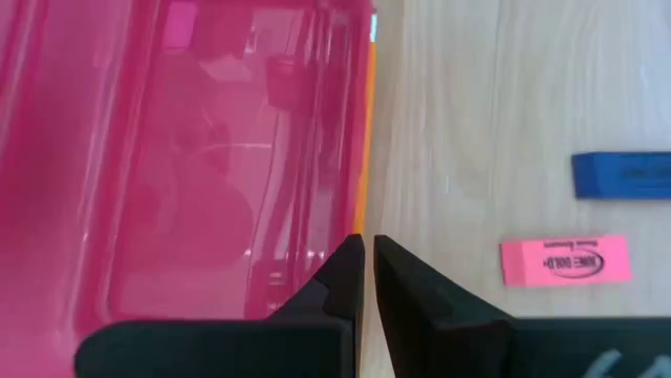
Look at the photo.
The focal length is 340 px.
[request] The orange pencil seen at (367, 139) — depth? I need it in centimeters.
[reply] Approximately 15.9 cm.
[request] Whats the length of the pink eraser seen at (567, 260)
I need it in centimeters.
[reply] Roughly 5.5 cm.
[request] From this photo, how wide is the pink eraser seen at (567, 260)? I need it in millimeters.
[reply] That'd be about 21 mm.
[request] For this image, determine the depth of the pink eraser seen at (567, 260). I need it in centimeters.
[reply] Estimated at 14.8 cm.
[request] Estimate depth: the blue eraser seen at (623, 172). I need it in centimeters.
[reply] 14.9 cm, roughly.
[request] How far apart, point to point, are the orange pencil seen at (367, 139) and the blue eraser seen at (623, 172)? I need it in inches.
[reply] approx 4.5 in
